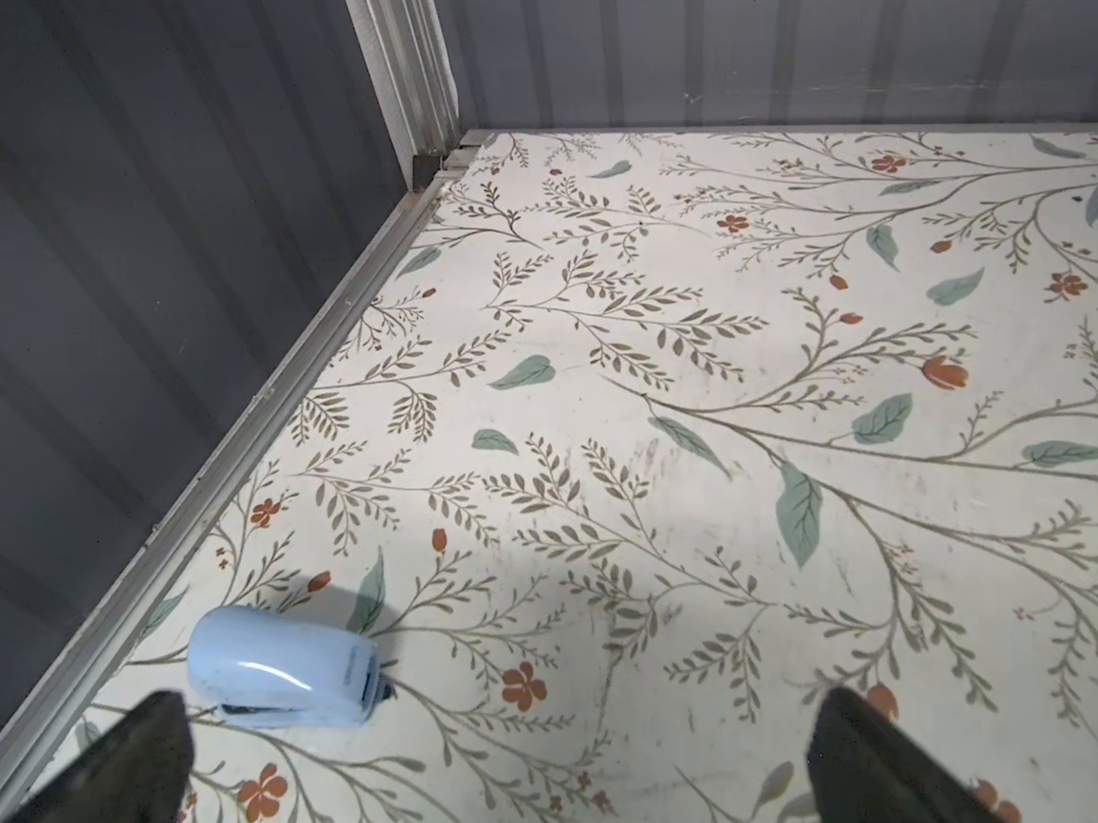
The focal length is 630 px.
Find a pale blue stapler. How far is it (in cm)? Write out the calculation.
Position in the image: (278, 672)
Opposite edges: (187, 652), (387, 699)
Span in the image = sqrt((387 - 187)^2 + (699 - 652)^2) = 205 px
Actual span: about 6.8 cm
Depth = focal length * actual span / span in the image = 630 * 6.8 / 205 = 20.9 cm
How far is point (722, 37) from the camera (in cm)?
40.6
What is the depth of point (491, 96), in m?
0.50
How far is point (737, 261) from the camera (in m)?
0.33
